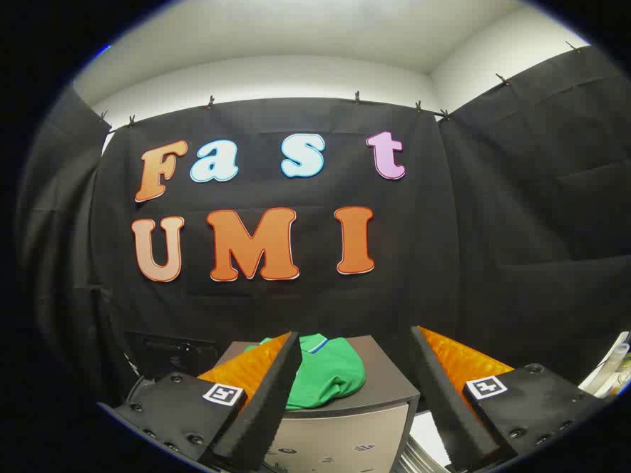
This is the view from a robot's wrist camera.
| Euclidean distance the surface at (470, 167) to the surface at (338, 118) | 0.75 metres. |
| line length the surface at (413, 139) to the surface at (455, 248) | 0.72 metres. |
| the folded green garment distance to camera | 0.39 metres. |
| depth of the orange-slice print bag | No orange-slice print bag in this image. |
